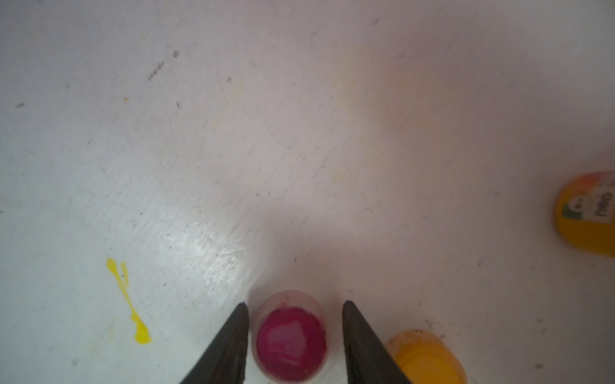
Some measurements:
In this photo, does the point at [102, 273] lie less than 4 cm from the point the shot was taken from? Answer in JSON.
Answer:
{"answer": false}
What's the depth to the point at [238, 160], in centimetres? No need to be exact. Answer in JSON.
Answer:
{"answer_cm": 10}
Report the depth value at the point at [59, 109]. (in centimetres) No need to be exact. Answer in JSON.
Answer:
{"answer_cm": 10}
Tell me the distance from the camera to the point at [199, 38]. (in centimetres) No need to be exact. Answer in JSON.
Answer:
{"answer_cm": 9}
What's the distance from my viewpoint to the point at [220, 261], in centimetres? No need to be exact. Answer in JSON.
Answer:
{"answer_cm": 10}
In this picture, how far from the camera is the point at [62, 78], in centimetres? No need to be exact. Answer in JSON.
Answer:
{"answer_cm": 10}
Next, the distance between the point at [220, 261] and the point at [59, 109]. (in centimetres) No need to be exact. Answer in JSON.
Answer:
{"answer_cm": 10}
